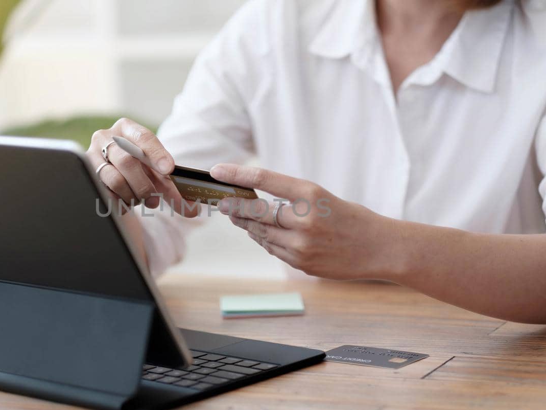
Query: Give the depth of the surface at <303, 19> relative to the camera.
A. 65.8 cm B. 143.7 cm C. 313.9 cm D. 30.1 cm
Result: B.
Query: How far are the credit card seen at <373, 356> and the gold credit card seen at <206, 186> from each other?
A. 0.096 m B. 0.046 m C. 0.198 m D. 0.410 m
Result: C.
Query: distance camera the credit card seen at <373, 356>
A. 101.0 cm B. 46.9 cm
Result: A.
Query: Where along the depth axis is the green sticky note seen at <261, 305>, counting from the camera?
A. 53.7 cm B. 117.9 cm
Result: B.
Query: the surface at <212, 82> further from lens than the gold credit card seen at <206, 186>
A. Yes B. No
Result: A.
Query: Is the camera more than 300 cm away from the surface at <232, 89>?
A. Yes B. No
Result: B.
